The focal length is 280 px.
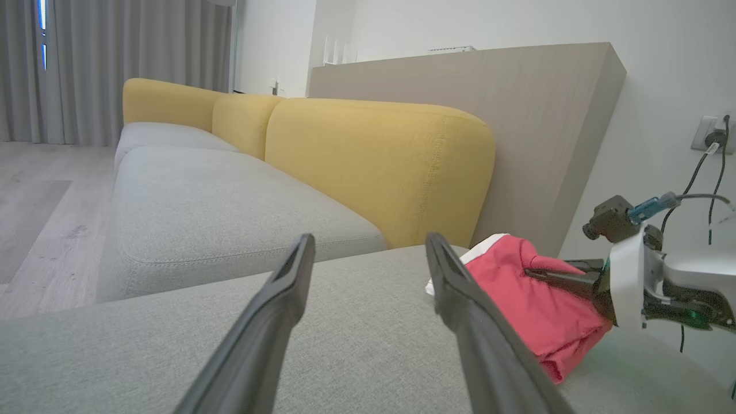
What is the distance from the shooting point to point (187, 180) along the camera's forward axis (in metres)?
0.731

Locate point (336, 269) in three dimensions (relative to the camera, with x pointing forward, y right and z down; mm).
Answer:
(416, -46, 74)

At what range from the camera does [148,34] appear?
2514mm

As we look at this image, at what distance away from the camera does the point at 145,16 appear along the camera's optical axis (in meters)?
2.464

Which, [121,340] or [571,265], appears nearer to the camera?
[121,340]

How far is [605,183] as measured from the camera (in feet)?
2.865

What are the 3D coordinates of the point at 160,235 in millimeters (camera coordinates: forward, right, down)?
(465, -348, 26)

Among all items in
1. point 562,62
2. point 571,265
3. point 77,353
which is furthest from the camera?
point 562,62

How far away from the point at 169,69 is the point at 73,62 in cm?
73.9

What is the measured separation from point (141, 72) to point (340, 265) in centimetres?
334.1

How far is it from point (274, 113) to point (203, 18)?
2309mm

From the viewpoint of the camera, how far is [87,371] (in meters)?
0.187

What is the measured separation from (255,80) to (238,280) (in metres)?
2.543

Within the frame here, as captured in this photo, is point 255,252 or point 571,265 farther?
point 255,252

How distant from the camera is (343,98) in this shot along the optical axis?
1483 mm

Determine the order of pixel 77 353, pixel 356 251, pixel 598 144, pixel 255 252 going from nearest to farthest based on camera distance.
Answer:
pixel 77 353 → pixel 255 252 → pixel 356 251 → pixel 598 144

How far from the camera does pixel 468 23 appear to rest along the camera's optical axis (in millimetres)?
1196

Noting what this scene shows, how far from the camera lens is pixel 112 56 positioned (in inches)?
95.00

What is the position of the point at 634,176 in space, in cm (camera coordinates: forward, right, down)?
(81.7, 80.4, -13.2)

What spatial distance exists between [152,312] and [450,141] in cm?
66.4

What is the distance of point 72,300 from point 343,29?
1.877m

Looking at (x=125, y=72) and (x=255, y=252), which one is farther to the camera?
(x=125, y=72)

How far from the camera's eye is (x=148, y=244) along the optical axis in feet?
1.453
